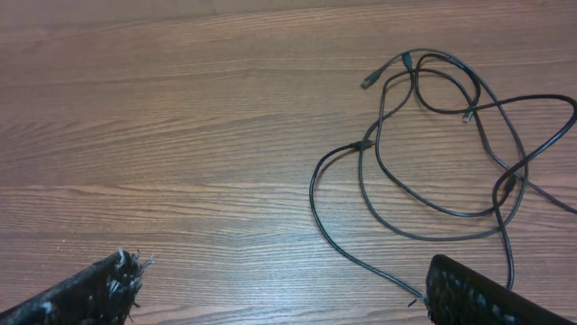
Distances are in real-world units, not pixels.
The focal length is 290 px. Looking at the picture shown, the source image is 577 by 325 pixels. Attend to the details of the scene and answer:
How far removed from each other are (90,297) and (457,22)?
659 mm

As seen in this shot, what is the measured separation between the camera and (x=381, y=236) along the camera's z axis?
14.99 inches

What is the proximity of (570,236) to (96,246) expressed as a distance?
2.036ft

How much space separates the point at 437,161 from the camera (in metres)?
0.419

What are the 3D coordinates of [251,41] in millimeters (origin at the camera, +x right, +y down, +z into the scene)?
(-66, -229, 559)

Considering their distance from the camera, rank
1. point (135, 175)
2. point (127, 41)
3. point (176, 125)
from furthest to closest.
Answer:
point (127, 41)
point (176, 125)
point (135, 175)

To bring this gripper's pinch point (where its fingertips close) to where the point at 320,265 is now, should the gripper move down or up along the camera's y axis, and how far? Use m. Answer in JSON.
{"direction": "down", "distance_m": 0.098}

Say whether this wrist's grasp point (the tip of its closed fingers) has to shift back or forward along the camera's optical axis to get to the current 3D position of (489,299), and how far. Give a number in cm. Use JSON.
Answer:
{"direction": "back", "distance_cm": 2.7}

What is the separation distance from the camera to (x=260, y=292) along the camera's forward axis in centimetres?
36.4

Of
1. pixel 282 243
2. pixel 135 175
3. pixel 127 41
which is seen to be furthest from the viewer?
pixel 127 41

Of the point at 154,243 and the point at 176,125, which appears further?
the point at 176,125

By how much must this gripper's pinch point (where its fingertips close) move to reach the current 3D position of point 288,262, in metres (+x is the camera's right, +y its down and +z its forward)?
(0.004, 0.095, 0.282)

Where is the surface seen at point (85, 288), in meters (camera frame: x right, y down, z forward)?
(-0.049, 0.031, 0.070)

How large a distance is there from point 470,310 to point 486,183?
39.5cm

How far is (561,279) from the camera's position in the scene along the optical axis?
34.0 cm

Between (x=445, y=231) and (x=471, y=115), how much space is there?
0.621 feet

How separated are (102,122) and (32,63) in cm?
24.6

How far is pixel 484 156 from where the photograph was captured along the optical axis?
0.416 m

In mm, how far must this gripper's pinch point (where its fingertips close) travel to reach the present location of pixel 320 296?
295

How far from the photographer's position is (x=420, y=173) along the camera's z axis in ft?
1.355

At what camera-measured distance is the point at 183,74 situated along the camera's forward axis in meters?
0.535

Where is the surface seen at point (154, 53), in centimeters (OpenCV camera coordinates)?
(-25.6, -20.9, 56.7)

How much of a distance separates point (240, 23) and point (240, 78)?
147mm

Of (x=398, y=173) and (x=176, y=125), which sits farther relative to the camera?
(x=176, y=125)

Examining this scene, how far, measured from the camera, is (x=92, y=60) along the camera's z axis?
57.3 centimetres

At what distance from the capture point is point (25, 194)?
0.452m

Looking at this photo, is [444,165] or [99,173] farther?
[99,173]
